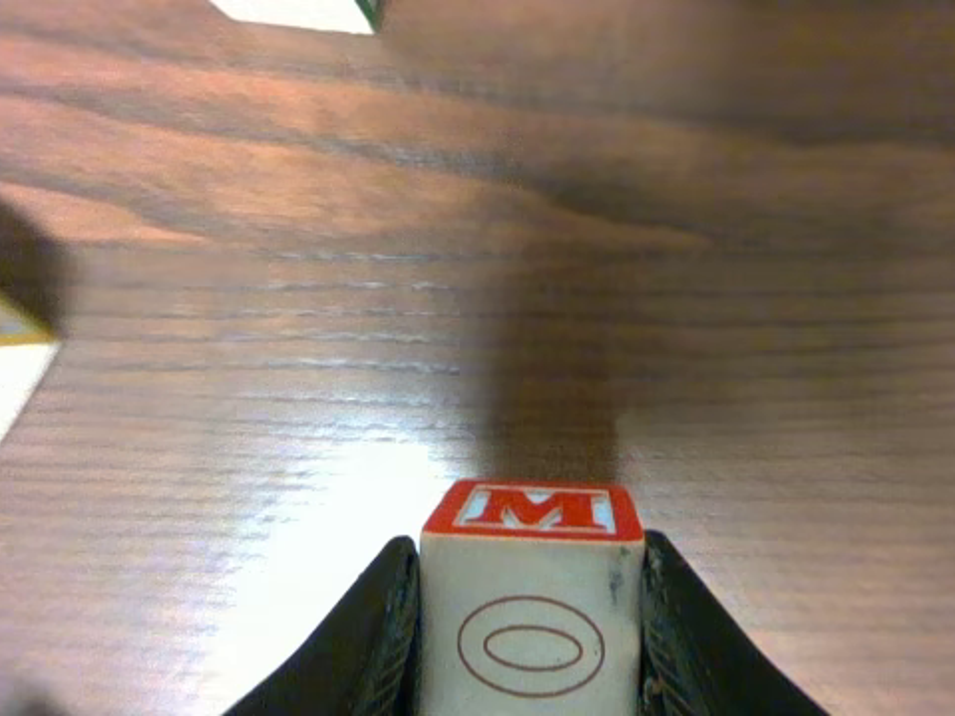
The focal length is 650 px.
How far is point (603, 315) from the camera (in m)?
0.131
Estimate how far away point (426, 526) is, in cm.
8.7
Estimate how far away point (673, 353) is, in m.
0.131
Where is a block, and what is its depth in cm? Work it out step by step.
Pixel: (530, 545)
Edge pixels: (422, 598), (639, 598)
Size in the image = 639 − 422 = 217 px
Actual size ≈ 2.8 cm
Depth = focal length × actual size ÷ size in the image = 650 × 2.8 ÷ 217 = 8.4 cm
